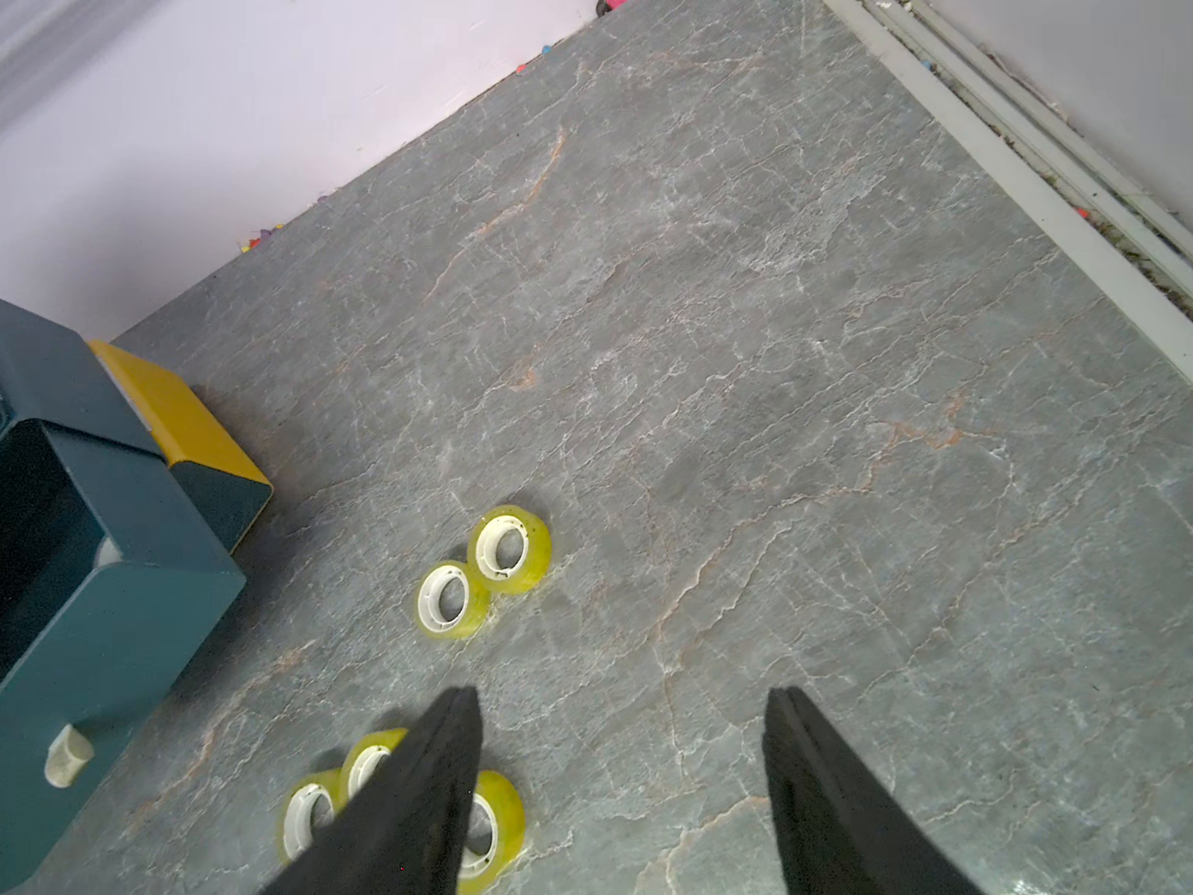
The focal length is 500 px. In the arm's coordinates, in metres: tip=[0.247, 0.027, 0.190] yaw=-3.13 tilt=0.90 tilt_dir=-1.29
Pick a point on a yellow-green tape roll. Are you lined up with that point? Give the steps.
Yellow-green tape roll: pixel (505, 520)
Spot straight below the gripper: (730, 682)
Gap right in the picture ≈ -0.128 m
Gap up in the picture ≈ 0.083 m
Picture right, in the arm's axes = (cos(yaw), sin(yaw)) = (cos(-3.13), sin(-3.13)) = (-1.000, -0.012)
Picture up, in the arm's axes = (-sin(yaw), cos(yaw)) = (0.012, -1.000)
Move = gap right × picture right + gap up × picture up = -0.128 × (-1.000, -0.012) + 0.083 × (0.012, -1.000) = (0.129, -0.081) m
Goal = tip + move = (0.247, 0.027) + (0.129, -0.081) = (0.376, -0.054) m
Distance to move = √(0.129² + (-0.081)²) = 0.152 m
Lined up (within 0.02 m)? 0.152 ≥ 0.02, so no
